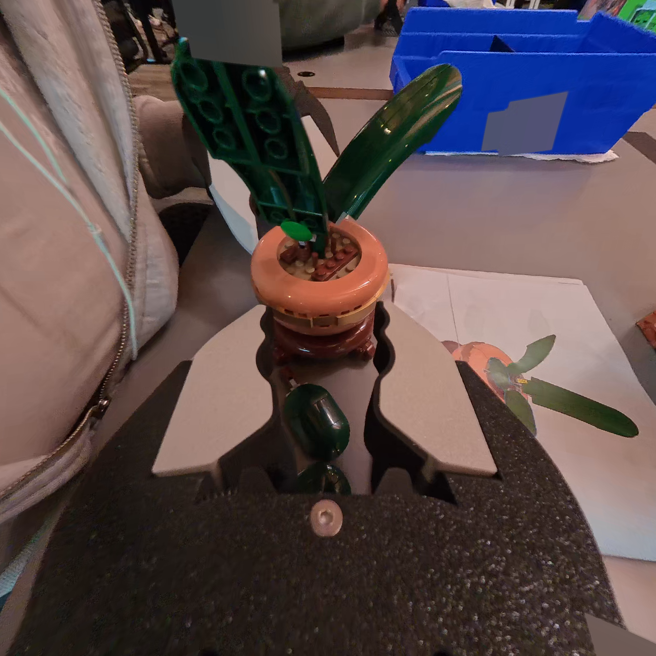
Where along the depth axis is the spot at x=567, y=458, counting from the camera?
6.3 inches.

Could you estimate how far the spot at x=78, y=336 is from the camera?
5.9 inches.

the depth at the spot at x=324, y=373?
7.6 inches.

The spot at x=347, y=97: less than 50 inches from camera?
Yes.

Distance of the spot at x=479, y=439 from the lens?
2.6 inches.

In terms of distance to the camera, which is greater: the spot at x=390, y=407 or the spot at x=646, y=450?
The spot at x=646, y=450.

Report the point-to-point distance between the spot at x=324, y=373 and the spot at x=646, y=450.
7.8 inches.

Using depth, how far is the spot at x=347, y=97 from the spot at x=479, y=439?
24.5 inches.

